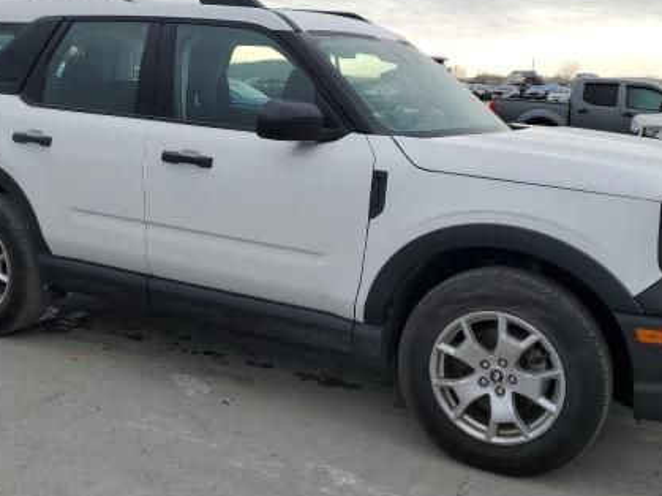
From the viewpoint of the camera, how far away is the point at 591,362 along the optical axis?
3027 mm

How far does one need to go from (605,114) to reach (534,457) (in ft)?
39.7

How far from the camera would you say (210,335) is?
4.90m

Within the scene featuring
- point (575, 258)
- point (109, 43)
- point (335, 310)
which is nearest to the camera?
point (575, 258)

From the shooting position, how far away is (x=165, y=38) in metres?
4.04

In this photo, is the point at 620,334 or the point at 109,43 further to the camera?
the point at 109,43

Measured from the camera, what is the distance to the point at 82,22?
14.4ft

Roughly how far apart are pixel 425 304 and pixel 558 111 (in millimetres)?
12460

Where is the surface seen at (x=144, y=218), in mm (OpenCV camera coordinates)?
(-911, -143, 4024)

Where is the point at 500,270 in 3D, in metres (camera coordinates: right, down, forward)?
(0.67, 0.09, 3.23)

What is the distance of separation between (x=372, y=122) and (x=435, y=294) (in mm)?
792

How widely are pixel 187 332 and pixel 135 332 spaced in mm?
311

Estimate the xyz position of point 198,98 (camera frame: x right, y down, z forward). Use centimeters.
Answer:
(-64, -72, 395)

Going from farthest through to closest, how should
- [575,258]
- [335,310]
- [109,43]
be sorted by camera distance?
[109,43] > [335,310] > [575,258]

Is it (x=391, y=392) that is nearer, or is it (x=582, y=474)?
(x=582, y=474)

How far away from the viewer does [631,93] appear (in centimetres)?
1411

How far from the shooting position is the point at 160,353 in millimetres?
4597

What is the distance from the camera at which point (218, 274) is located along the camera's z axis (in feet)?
12.7

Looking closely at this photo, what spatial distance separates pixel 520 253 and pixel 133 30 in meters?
2.28

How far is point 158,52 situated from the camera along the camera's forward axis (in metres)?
4.05

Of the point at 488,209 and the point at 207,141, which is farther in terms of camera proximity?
the point at 207,141

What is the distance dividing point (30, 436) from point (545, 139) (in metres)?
2.57

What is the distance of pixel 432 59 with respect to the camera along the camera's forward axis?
461 centimetres
